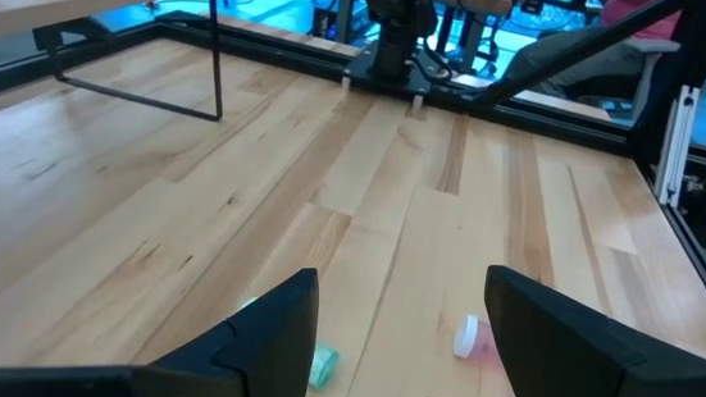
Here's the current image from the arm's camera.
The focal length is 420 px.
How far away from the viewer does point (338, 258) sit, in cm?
It's roughly 32.1 centimeters from the lens.
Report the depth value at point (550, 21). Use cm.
About 219.6 centimeters.
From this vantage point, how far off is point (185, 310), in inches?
About 10.3 inches.
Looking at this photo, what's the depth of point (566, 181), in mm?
Close to 480 millimeters.
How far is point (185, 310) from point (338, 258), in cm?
11.5 centimeters or so.
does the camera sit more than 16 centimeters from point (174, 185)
yes
